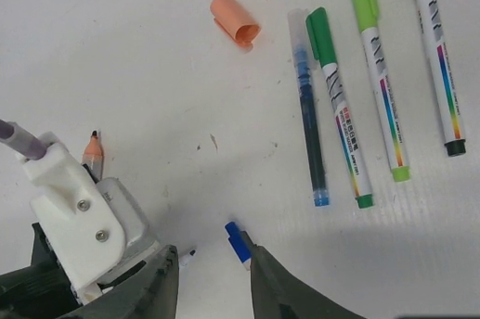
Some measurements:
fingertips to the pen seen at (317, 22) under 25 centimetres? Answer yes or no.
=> Yes.
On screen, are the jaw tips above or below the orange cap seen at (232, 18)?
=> Below.
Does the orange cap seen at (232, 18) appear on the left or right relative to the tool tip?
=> right
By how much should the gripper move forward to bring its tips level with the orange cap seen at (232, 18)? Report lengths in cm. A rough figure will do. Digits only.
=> 20
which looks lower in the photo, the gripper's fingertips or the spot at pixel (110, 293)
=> The spot at pixel (110, 293).
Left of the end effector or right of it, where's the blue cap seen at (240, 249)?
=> right
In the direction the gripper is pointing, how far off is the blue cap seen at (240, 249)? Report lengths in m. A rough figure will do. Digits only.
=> 0.07
